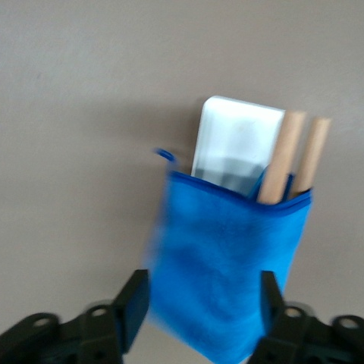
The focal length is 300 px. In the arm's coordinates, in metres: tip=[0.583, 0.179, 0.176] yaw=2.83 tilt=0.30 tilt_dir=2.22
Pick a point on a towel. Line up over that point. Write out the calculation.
Towel: at (227, 258)
Spot straight below the gripper: (186, 242)
Offset right in the image ≈ 0.027 m
Offset up in the image ≈ -0.006 m
Image right, in the arm's axes = (cos(yaw), sin(yaw)) = (cos(2.83), sin(2.83)) = (-0.952, 0.307)
Image up, in the arm's axes = (-sin(yaw), cos(yaw)) = (-0.307, -0.952)
Move = offset right × image right + offset up × image up = 0.027 × (-0.952, 0.307) + (-0.006) × (-0.307, -0.952) = (-0.024, 0.014) m
Target = tip + move = (0.583, 0.179) + (-0.024, 0.014) = (0.559, 0.193) m
Distance to move = √((-0.024)² + 0.014²) = 0.028 m
Already lined up (within 0.02 m)? 0.028 ≥ 0.02, so no
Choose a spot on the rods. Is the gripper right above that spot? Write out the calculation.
Rods: at (284, 153)
Spot straight below the gripper: (186, 242)
Offset right in the image ≈ 0.070 m
Offset up in the image ≈ 0.071 m
Image right, in the arm's axes = (cos(yaw), sin(yaw)) = (cos(2.83), sin(2.83)) = (-0.952, 0.307)
Image up, in the arm's axes = (-sin(yaw), cos(yaw)) = (-0.307, -0.952)
Move = offset right × image right + offset up × image up = 0.070 × (-0.952, 0.307) + 0.071 × (-0.307, -0.952) = (-0.088, -0.046) m
Target = tip + move = (0.583, 0.179) + (-0.088, -0.046) = (0.495, 0.133) m
Distance to move = √((-0.088)² + (-0.046)²) = 0.099 m
Lined up (within 0.02 m)? 0.099 ≥ 0.02, so no
